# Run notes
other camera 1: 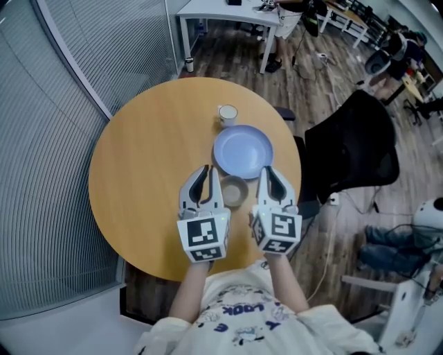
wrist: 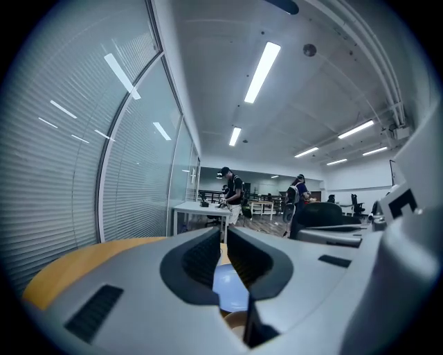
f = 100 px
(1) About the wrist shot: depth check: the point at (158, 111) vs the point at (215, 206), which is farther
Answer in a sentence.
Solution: Looking at the point at (158, 111) and the point at (215, 206), the one further back is the point at (215, 206).
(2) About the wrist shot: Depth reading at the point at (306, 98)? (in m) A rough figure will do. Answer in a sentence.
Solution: The point at (306, 98) appears at a camera distance of 2.1m.
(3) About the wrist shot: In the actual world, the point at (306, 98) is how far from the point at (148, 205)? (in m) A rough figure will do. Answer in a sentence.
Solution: The segment joining the point at (306, 98) and the point at (148, 205) has a length of 4.3m.
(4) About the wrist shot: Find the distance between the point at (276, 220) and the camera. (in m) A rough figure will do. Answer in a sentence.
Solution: Judging by eye, the point at (276, 220) is 3.9m from the camera.
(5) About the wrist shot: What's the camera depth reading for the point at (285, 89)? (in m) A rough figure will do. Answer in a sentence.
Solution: Along the camera's viewing axis, the point at (285, 89) is 2.1m out.
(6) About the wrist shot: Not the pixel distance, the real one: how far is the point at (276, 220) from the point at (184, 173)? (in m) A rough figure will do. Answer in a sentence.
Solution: The point at (276, 220) and the point at (184, 173) sit about 4.1m from each other.
